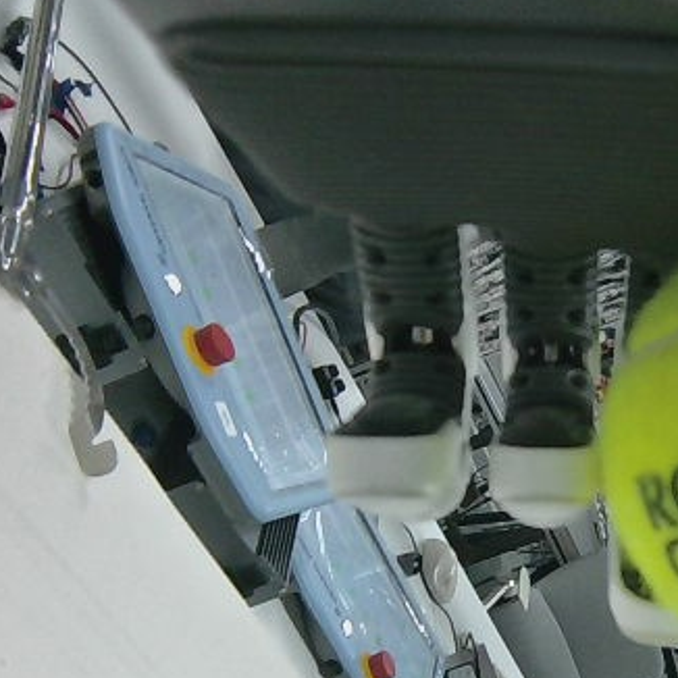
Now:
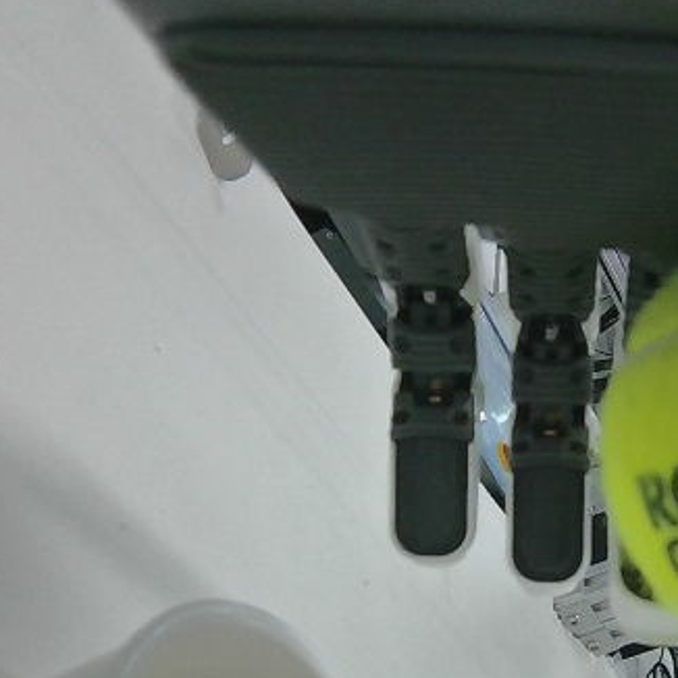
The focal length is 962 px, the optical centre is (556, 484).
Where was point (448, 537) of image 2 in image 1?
moved
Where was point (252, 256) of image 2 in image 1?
[112, 543]
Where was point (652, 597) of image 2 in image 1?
on the gripper
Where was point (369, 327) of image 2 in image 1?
[226, 584]
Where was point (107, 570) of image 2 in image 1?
out of view
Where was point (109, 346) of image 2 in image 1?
out of view
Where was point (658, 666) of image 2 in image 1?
out of view
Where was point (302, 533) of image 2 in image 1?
out of view
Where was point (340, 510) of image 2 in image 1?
out of view
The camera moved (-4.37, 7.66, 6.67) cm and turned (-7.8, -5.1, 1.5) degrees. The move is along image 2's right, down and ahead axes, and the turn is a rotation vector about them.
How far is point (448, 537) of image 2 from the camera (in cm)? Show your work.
In image 1: it moved, so can't triangulate
Depth by eye ≈ 20.9 cm
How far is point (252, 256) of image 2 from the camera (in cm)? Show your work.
In image 1: (112, 543)
Lens distortion: small
With the camera's turn undone = (112, 543) rotated by (7.8, 5.1, -1.5) degrees = (212, 422)
Shift in y = 422 − 256 = 166 px
Pixels from centre = 422 − 484 = -62 px
Depth = (focal length × move down − pixels from centre × move ahead) / shift = (962 × 7.66 − (-62) × 6.67) / 166 = (7368.92 − (-413.54)) / 166 = 7782.46 / 166 = 46.9 cm
